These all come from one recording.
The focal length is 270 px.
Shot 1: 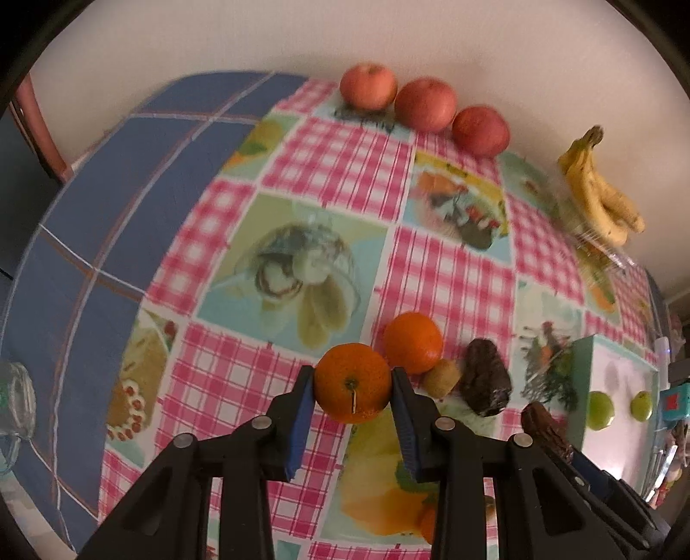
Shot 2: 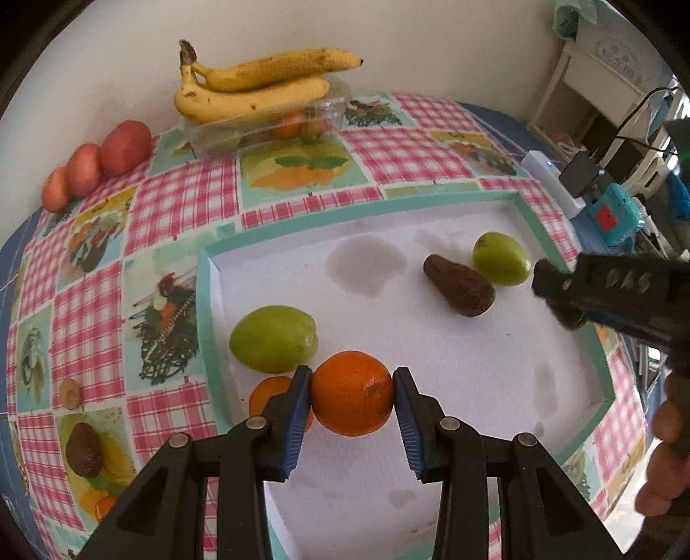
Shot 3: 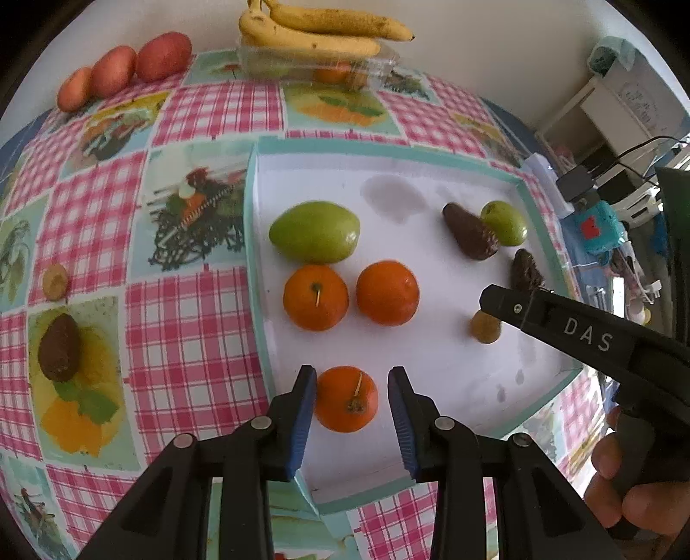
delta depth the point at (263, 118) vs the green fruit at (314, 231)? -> About 0.048 meters.
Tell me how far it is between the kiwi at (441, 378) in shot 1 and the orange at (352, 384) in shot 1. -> About 0.079 meters.
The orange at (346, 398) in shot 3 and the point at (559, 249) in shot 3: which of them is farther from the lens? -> The point at (559, 249) in shot 3.
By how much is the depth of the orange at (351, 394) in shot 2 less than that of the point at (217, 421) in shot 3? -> 0.031 meters.
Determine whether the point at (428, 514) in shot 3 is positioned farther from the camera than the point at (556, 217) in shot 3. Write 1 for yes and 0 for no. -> 0
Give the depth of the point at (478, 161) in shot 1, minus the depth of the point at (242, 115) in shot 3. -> 0.094 meters.
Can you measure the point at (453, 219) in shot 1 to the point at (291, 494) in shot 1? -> About 0.255 meters.
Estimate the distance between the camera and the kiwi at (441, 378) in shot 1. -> About 0.157 meters.
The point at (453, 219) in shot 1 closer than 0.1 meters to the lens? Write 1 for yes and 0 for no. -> 0
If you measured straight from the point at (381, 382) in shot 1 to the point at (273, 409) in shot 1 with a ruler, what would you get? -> About 0.046 meters.
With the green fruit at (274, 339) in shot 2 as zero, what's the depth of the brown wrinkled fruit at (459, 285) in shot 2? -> About 0.034 meters.
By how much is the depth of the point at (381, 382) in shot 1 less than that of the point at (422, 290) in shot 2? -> 0.082 meters.
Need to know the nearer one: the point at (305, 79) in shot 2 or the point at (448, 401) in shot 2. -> The point at (448, 401) in shot 2.
